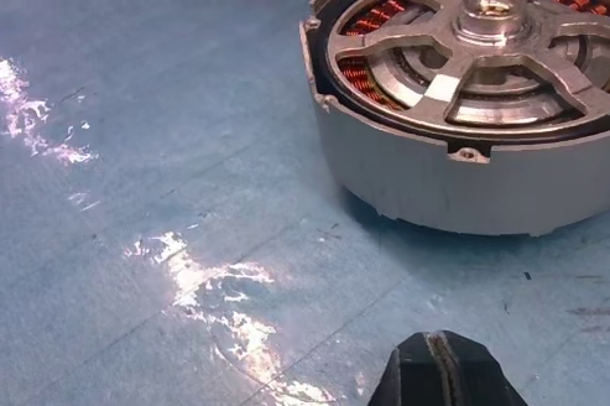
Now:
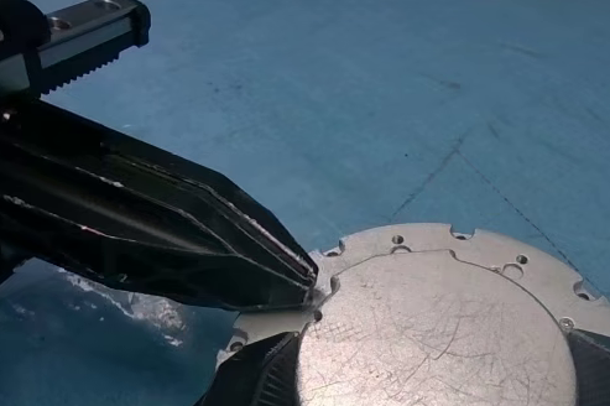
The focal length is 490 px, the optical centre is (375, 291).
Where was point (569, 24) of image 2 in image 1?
out of view
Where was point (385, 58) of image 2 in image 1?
out of view
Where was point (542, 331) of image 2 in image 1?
out of view
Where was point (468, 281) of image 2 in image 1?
out of view
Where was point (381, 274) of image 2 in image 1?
out of view
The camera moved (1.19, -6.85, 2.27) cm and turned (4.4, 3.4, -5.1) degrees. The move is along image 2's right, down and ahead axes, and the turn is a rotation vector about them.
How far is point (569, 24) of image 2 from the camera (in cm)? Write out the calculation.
Match in image 1: out of view, so can't triangulate
Depth ≈ 28.2 cm
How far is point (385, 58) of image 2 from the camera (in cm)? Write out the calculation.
Match in image 1: out of view, so can't triangulate
Depth ≈ 24.6 cm
